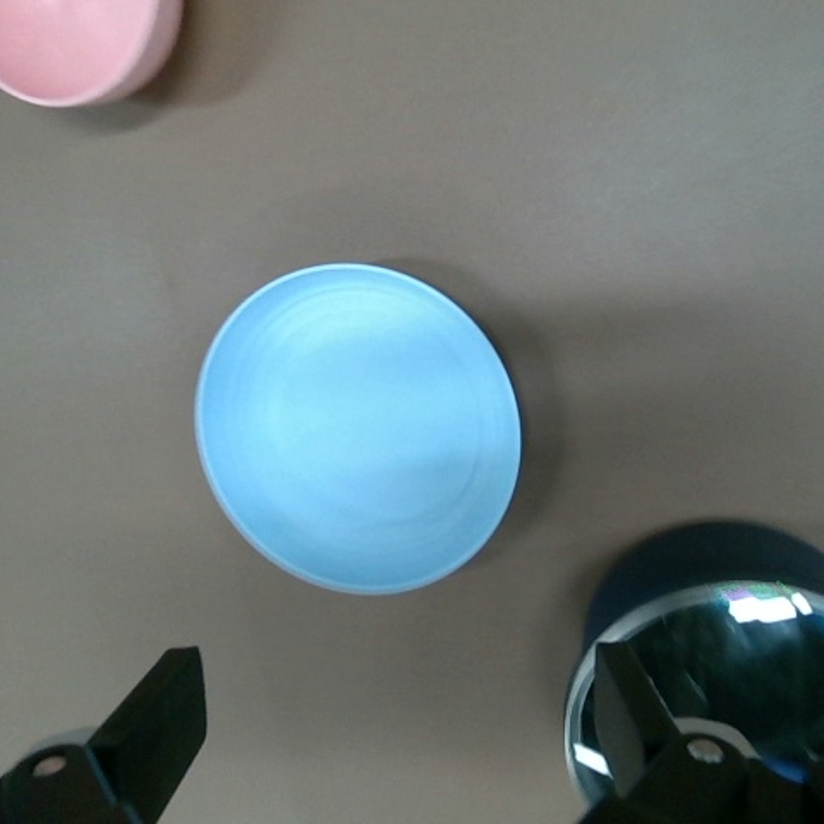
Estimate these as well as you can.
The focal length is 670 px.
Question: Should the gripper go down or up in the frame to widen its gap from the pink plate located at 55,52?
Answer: Down.

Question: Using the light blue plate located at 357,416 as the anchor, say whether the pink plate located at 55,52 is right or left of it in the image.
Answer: Left.

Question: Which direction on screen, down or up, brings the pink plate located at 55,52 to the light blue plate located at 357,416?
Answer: Down.

